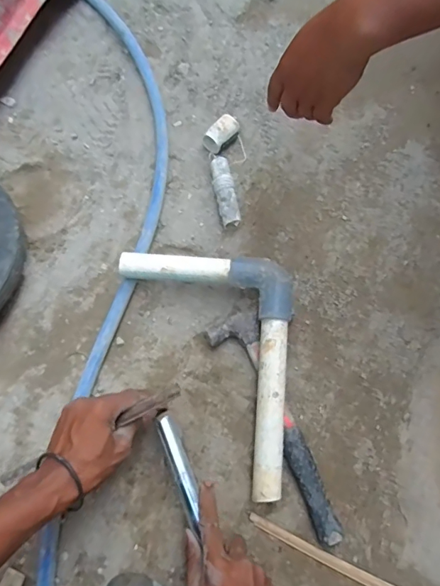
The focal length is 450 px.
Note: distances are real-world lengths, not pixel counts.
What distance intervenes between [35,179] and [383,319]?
52.4 cm

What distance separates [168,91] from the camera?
0.693m

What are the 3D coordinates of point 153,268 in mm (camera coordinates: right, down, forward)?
(-83, -31, 557)

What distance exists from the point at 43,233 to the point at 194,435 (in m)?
0.339

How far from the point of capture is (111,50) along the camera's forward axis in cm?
71.4

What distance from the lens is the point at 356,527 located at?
0.511m

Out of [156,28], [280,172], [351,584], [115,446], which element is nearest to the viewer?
[115,446]

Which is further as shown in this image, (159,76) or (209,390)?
(159,76)

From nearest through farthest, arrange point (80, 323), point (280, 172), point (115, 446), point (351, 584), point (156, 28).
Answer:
point (115, 446) → point (351, 584) → point (80, 323) → point (280, 172) → point (156, 28)

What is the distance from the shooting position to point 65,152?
2.154ft

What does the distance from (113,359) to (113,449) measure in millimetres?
157

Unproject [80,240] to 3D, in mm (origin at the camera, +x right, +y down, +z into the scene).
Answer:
(-193, -72, 616)

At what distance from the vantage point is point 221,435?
21.28 inches

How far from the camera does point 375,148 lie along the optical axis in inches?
27.01

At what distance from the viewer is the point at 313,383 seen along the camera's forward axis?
1.857ft

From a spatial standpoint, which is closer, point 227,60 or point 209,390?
point 209,390

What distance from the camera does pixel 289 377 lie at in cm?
56.7

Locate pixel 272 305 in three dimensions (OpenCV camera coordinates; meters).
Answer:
(0.063, 0.015, 0.536)

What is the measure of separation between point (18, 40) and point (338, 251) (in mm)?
548

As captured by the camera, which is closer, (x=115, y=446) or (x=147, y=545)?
(x=115, y=446)

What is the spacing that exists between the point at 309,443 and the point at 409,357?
0.573ft

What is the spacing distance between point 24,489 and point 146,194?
40.9cm

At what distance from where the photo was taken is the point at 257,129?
0.687m
